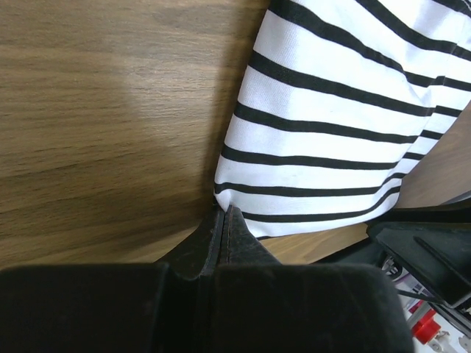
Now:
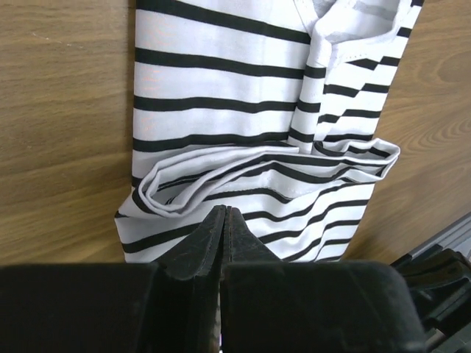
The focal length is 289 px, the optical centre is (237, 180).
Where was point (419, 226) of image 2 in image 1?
[451, 178]
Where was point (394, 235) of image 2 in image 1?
[433, 179]
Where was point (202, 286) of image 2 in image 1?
on the gripper
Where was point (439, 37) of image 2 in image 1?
out of view
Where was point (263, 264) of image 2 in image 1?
on the gripper
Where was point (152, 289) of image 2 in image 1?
on the gripper
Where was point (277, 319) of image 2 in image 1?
on the gripper
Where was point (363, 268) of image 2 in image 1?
on the gripper
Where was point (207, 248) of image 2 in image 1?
on the gripper
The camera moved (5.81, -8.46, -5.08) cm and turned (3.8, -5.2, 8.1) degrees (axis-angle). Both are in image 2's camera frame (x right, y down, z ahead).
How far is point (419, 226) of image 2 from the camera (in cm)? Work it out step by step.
Match in image 1: (451, 178)
Lens distortion: small
Corrected for the turn = (451, 178) rotated by (-3.8, 5.2, -8.1) degrees = (493, 163)
Parallax in x = 493 - 419 = 74 px
Pixels from centre = 493 - 237 = 256 px
Depth = (focal length · move right - pixels from centre · move ahead) / parallax = (289 · 5.81 - 256 · (-5.08)) / 74 = (1679.09 - (-1300.48)) / 74 = 2979.57 / 74 = 40.3 cm
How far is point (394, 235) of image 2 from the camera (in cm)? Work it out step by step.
Match in image 1: (433, 179)
Lens distortion: small
Corrected for the turn = (433, 179) rotated by (-3.8, 5.2, -8.1) degrees = (473, 167)
Parallax in x = 473 - 394 = 79 px
Pixels from centre = 473 - 237 = 236 px
Depth = (focal length · move right - pixels from centre · move ahead) / parallax = (289 · 5.81 - 236 · (-5.08)) / 79 = (1679.09 - (-1198.88)) / 79 = 2877.97 / 79 = 36.4 cm
